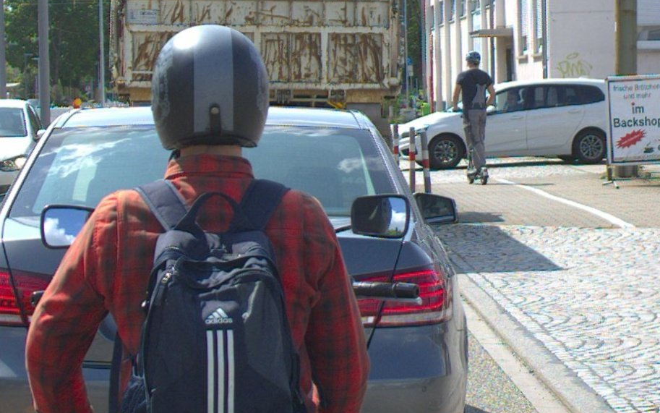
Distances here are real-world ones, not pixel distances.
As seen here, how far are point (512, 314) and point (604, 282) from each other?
227cm

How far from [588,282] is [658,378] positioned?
20.0 feet

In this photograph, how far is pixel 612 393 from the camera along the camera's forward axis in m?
12.5

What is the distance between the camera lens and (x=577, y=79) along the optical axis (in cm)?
4666

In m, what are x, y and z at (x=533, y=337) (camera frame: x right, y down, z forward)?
(1.26, 0.80, 15.38)

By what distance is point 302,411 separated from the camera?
458 cm

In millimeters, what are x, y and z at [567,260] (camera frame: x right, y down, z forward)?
(2043, 463, 21319)

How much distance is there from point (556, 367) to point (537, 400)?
1247 millimetres

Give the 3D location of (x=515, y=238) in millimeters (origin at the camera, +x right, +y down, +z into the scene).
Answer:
(1824, 307, 24410)

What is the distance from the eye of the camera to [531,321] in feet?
53.2

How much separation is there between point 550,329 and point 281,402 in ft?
36.2

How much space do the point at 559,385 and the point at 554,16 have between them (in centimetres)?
4004

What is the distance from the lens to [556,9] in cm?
5262

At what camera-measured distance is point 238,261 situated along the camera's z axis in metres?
4.82

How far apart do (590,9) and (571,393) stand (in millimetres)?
37289

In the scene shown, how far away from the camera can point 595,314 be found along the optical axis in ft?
53.9

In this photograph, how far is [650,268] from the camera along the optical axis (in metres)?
20.2

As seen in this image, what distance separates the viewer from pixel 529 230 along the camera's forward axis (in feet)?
83.0
